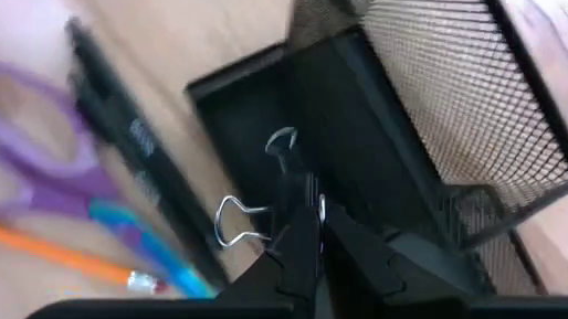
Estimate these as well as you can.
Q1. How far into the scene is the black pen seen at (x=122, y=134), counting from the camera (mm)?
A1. 196 millimetres

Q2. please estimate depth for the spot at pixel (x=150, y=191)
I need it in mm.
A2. 202 millimetres

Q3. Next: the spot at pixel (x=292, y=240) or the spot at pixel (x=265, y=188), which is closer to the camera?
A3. the spot at pixel (x=292, y=240)

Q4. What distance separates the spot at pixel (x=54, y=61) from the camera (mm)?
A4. 205 millimetres

